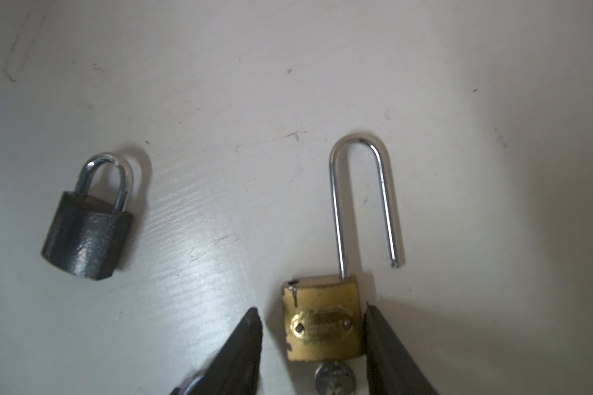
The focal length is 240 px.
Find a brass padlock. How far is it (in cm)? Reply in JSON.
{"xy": [323, 324], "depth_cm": 9.1}
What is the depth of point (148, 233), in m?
0.113
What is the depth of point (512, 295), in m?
0.093
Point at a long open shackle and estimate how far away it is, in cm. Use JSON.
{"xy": [335, 199], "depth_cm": 10.3}
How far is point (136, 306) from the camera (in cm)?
11.0
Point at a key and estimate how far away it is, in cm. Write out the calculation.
Location: (334, 378)
Edges: (315, 383), (356, 383)
Apparent span = 356 - 315 = 41 px
Actual span ≈ 1.7 cm
Depth = focal length * actual span / apparent span = 240 * 1.7 / 41 = 10.0 cm
